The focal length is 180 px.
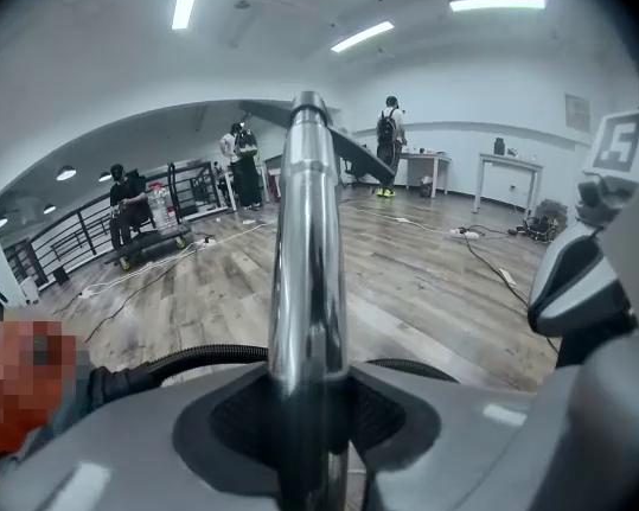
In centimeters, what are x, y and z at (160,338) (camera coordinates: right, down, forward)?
(-65.3, 33.2, 52.3)

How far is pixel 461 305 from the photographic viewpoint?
23.97 inches

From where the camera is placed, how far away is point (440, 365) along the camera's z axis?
405mm

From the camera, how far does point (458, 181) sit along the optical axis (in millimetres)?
2926

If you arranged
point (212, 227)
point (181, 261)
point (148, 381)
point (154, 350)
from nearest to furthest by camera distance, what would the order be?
1. point (148, 381)
2. point (154, 350)
3. point (181, 261)
4. point (212, 227)

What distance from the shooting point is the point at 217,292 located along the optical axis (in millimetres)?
813

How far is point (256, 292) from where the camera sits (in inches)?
31.34

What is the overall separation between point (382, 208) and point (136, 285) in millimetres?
2584

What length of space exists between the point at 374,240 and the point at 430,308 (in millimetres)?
720

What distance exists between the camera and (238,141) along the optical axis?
246.2 cm

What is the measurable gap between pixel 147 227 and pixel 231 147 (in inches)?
82.11

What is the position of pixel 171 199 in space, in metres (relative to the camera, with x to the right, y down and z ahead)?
(-1.447, -0.593, 1.412)

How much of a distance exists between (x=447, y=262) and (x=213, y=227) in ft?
8.396

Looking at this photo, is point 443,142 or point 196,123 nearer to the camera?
point 443,142

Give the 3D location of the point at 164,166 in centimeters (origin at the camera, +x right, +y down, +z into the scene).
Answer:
(-630.1, -391.1, 554.2)

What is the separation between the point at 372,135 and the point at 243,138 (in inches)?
120.48

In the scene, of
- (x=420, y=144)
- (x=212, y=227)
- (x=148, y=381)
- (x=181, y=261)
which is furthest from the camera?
(x=420, y=144)

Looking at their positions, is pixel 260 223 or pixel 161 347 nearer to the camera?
pixel 161 347

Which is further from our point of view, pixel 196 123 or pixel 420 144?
pixel 196 123

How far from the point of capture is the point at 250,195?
3.114 m

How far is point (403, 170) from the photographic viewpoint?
12.366 ft

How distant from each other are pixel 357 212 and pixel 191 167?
321.2 centimetres

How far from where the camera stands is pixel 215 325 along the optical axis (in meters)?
0.603
